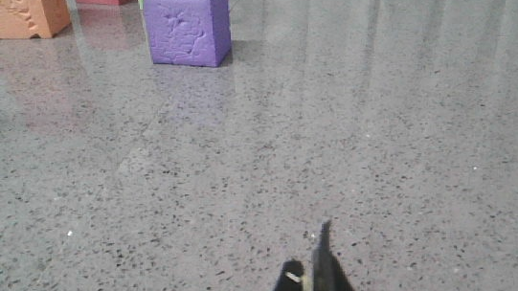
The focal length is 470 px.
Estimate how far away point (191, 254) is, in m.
0.216
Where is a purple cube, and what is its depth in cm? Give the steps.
Location: (186, 11)
Edge pixels: (146, 23), (229, 23)
Size in the image = 229 - 146 = 83 px
Real size ~ 7.3 cm
Depth = focal length * real size / size in the image = 470 * 7.3 / 83 = 41.3 cm
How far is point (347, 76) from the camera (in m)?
0.407
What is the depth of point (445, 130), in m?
0.322
